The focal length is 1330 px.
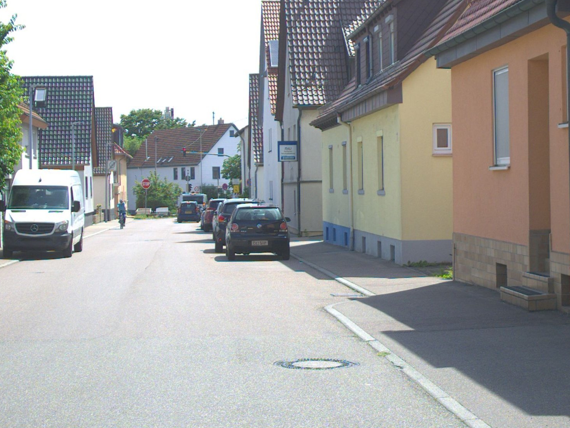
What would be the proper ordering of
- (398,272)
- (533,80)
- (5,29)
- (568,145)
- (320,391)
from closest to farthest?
(320,391) < (568,145) < (533,80) < (398,272) < (5,29)

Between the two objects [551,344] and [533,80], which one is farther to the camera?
[533,80]

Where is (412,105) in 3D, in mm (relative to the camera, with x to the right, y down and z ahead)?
(2695, -2265, 27945)

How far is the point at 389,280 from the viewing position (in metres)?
23.6

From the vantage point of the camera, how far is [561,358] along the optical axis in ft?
39.2

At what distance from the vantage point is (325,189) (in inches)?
2011

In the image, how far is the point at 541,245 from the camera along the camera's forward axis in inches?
683

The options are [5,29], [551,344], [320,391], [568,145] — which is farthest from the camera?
[5,29]

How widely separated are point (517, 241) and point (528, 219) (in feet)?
2.26

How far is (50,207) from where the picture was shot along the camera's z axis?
126 ft

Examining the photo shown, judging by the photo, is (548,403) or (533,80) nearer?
(548,403)

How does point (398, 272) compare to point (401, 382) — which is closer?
point (401, 382)

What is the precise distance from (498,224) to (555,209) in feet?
8.47

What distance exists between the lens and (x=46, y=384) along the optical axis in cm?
1087

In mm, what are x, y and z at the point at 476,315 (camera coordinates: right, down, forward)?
(2339, 1236, 16220)

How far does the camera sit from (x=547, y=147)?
56.9ft

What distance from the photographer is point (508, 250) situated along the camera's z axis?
19319 millimetres

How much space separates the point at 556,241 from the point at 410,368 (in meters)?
6.05

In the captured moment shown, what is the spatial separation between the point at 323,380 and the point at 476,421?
221cm

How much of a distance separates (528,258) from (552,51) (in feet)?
9.80

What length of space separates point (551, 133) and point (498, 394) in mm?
7800

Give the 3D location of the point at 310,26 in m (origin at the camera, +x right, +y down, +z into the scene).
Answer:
(1.04, -7.50, 53.40)

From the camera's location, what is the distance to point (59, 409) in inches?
375
